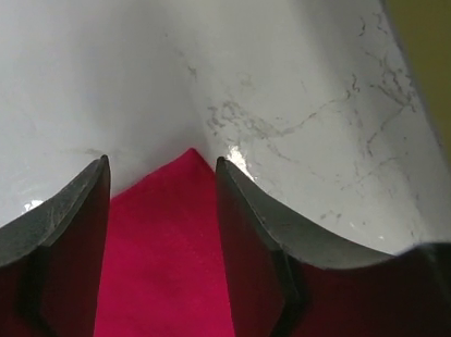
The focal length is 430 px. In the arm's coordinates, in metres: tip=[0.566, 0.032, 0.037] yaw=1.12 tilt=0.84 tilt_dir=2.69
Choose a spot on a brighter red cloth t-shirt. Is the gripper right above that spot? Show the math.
Brighter red cloth t-shirt: pixel (162, 314)
Spot straight below the gripper: (161, 163)
Error right in the picture ≈ 0.000 m
Error up in the picture ≈ -0.062 m
Picture right, in the arm's axes = (cos(yaw), sin(yaw)) = (cos(1.12), sin(1.12)) = (0.436, 0.900)
Picture up, in the arm's axes = (-sin(yaw), cos(yaw)) = (-0.900, 0.436)
Move = error right × picture right + error up × picture up = 0.000 × (0.436, 0.900) + (-0.062) × (-0.900, 0.436) = (0.056, -0.027) m
Target = tip + move = (0.566, 0.032) + (0.056, -0.027) = (0.622, 0.005) m
Length of the move = √(0.056² + (-0.027)²) = 0.062 m
Lined up (within 0.02 m)? 0.062 ≥ 0.02, so no
